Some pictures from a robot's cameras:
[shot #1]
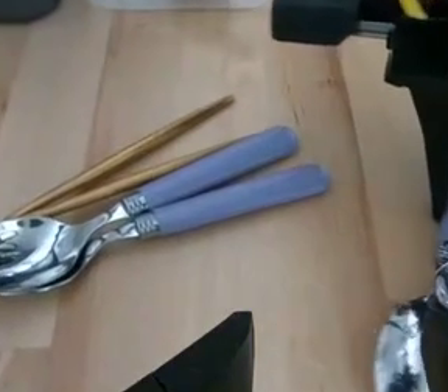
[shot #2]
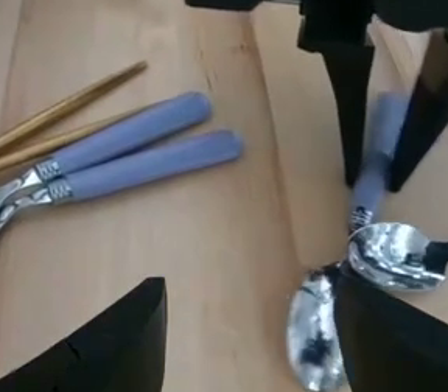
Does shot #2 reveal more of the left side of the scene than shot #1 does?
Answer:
No.
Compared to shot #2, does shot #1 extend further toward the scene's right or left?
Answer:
Left.
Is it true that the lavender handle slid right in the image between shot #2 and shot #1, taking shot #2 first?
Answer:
Yes.
